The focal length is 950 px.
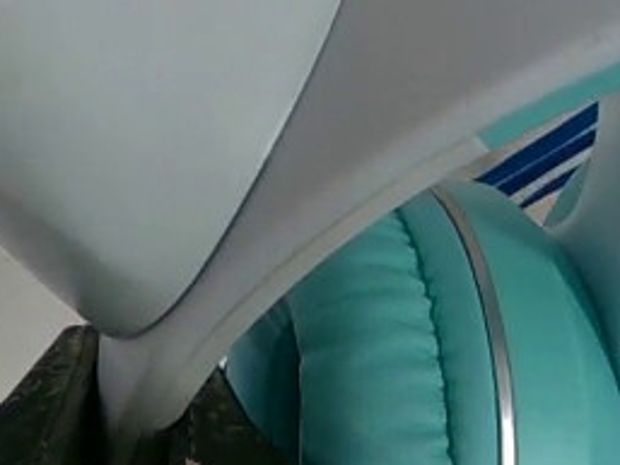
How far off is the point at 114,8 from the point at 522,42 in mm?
37

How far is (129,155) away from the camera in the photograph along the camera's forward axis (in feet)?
0.291

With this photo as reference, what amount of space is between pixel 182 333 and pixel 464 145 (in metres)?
0.033

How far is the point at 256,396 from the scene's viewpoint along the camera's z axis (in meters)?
0.111

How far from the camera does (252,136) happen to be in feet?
0.294

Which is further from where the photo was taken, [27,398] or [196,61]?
[27,398]

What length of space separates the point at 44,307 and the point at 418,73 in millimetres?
348

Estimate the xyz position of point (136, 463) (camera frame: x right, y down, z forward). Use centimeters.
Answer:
(-1.9, 2.6, 10.4)

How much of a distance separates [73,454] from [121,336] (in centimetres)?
1.6

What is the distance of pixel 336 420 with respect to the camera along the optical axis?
4.00 inches

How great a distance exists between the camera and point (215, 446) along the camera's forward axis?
9.6 centimetres

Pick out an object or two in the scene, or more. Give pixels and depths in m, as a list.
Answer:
- cups (418, 367): 0.103 m

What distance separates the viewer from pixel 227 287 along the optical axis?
0.091 metres

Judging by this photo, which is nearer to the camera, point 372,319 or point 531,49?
point 531,49

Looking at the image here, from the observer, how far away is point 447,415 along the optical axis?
103mm

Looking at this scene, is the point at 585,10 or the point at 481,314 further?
the point at 481,314

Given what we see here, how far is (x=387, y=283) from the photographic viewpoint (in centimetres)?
10.7

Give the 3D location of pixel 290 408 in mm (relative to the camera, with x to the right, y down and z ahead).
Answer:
(-2, 20, 109)
